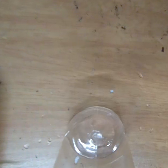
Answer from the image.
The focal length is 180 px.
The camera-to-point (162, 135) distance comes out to 17.3 cm.
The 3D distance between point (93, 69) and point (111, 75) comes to 1.6 cm.
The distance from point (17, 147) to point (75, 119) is 5.5 cm.
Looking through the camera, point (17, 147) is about 18.1 cm away.
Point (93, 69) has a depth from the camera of 16.5 cm.
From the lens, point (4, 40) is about 16.5 cm away.
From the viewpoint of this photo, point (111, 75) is 16.5 cm away.
